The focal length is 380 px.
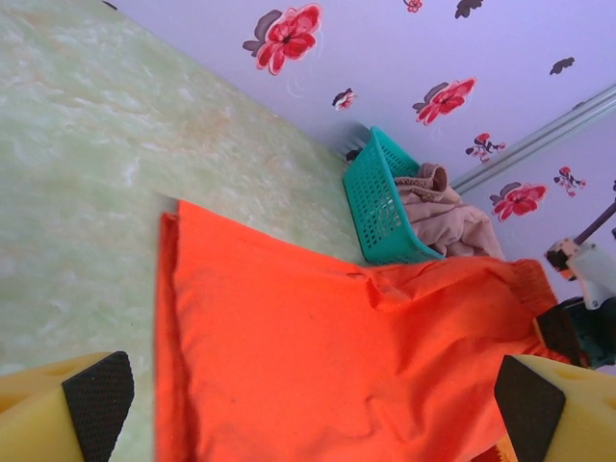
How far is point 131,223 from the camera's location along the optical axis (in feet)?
1.084

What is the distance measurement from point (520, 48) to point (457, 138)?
8.07 inches

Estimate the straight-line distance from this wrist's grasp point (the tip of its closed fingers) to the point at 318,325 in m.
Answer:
0.339

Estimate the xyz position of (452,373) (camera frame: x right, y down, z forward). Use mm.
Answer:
(171, 169, 444)

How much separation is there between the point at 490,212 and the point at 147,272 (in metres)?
0.810

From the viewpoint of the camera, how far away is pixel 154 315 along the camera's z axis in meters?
0.304

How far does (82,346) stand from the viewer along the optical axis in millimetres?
253

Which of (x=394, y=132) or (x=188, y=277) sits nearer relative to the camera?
(x=188, y=277)

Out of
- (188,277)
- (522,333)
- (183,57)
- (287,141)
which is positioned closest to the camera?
(188,277)

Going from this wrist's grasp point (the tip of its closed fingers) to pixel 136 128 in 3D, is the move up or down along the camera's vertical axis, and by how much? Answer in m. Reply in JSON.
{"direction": "up", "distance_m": 0.136}

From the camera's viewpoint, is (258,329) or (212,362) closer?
(212,362)

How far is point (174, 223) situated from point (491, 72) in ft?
2.042

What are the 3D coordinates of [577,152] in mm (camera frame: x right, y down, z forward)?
(579, -168, 806)

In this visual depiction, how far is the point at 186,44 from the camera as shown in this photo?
52.1cm

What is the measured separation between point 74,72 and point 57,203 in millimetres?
158

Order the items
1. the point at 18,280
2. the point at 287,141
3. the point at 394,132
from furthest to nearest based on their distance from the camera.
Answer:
the point at 394,132
the point at 287,141
the point at 18,280

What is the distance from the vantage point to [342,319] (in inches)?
18.03

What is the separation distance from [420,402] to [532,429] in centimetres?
40.6

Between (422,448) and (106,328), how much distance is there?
0.357 metres

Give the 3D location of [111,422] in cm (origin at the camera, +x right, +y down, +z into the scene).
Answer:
(-4.5, 4.4, 8.6)

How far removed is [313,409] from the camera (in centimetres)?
36.0

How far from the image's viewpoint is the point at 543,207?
2.692 feet

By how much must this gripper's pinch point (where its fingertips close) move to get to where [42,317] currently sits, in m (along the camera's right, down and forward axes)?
(-0.174, 0.027, 0.149)

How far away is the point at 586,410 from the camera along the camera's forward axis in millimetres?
65

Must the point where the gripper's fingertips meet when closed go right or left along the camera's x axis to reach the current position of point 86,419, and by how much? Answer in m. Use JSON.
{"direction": "left", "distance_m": 0.047}

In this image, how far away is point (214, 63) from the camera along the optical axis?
1.811ft

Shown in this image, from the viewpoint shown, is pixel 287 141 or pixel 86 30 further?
pixel 287 141
